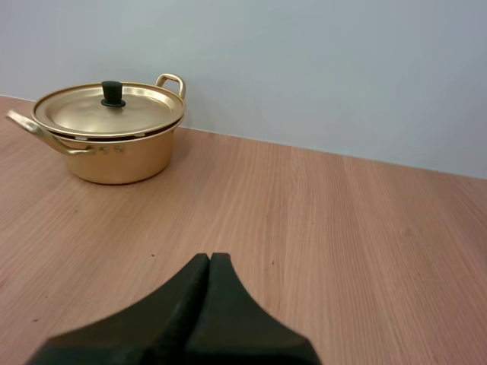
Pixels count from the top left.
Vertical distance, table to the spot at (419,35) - 18.4 cm
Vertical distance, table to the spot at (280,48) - 14.3 cm
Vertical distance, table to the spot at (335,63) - 13.4 cm
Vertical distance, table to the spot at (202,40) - 13.7 cm
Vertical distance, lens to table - 21.9 cm
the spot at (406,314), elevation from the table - 0.0 cm
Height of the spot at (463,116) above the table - 9.1 cm
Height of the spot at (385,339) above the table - 0.0 cm
